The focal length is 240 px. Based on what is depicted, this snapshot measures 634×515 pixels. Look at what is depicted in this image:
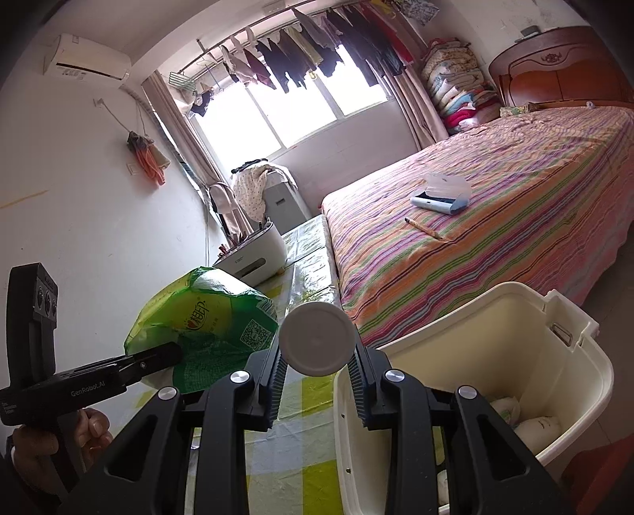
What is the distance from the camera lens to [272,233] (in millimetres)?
624

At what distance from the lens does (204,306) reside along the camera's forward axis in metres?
0.175

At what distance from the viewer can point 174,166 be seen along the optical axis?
4.812 feet

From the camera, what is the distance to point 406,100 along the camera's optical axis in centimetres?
216.3

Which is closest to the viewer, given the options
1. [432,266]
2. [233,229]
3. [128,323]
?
[432,266]

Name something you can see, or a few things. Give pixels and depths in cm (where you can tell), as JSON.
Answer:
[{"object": "white-capped cylindrical printed bottle", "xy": [316, 339], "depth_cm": 9.2}, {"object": "cream plastic waste bin", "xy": [555, 357]}]

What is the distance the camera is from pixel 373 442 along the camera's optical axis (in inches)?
7.16

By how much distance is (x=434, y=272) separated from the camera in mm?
336

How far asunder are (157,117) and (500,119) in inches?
108.02

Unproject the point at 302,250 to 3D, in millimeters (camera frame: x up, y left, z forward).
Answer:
(59, 46, 735)

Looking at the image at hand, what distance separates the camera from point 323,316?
9.3cm

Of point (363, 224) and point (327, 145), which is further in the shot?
point (327, 145)

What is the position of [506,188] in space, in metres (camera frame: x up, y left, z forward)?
(0.159, -0.371, 0.352)

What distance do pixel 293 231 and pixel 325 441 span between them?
99.5cm

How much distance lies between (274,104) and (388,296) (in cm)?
290.6

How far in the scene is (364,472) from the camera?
0.464 feet

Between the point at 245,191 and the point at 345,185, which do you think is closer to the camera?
the point at 245,191

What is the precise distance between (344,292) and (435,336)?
0.233 metres
